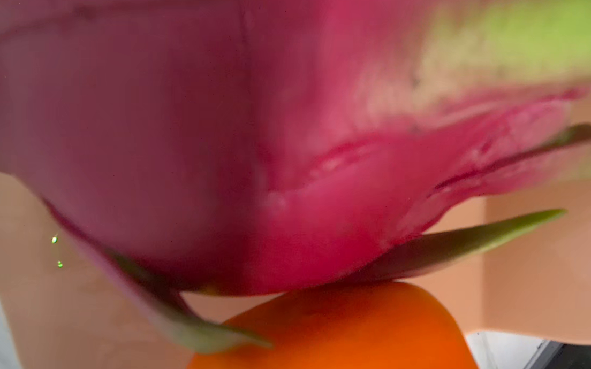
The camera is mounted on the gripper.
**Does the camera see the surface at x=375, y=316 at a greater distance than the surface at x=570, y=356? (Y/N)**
N

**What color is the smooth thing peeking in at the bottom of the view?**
bright orange

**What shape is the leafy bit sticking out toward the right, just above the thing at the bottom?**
It is long and narrow, tapering to a point.

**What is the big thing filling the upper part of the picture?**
a dragon fruit

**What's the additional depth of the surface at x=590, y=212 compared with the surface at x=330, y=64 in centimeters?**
3.6 centimetres

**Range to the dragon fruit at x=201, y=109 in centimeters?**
5.2 centimetres

